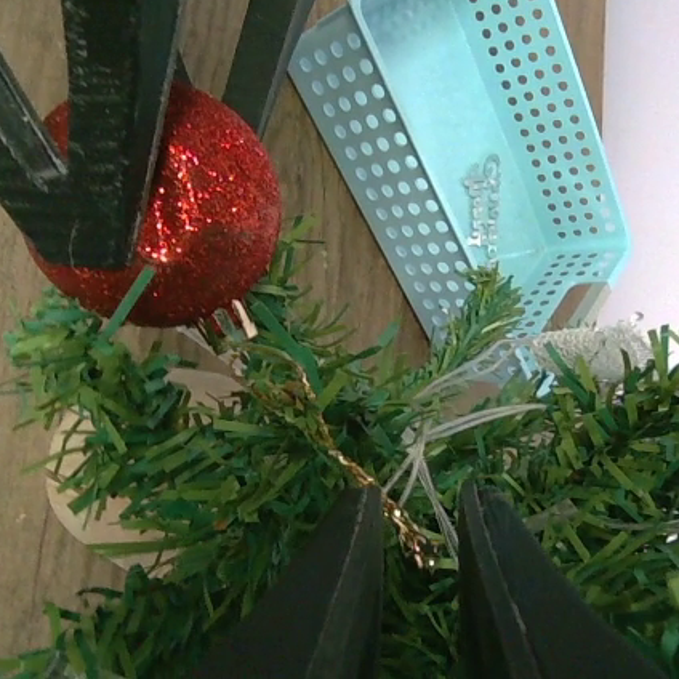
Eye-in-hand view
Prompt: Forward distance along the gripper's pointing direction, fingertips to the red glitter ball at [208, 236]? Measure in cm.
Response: 3.5 cm

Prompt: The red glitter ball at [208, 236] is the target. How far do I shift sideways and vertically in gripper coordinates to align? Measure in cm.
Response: left 3.9 cm and up 3.3 cm

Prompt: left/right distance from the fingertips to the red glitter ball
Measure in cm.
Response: left 3.9 cm

